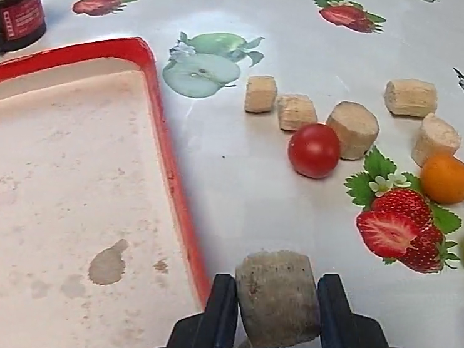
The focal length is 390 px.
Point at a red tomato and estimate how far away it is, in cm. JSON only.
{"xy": [314, 148], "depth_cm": 22.6}
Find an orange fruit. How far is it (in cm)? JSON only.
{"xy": [446, 179], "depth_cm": 22.5}
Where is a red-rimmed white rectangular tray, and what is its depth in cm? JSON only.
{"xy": [32, 244], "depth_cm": 18.4}
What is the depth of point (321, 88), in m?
0.30
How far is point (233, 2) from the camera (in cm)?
37.2
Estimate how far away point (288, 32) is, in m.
0.34
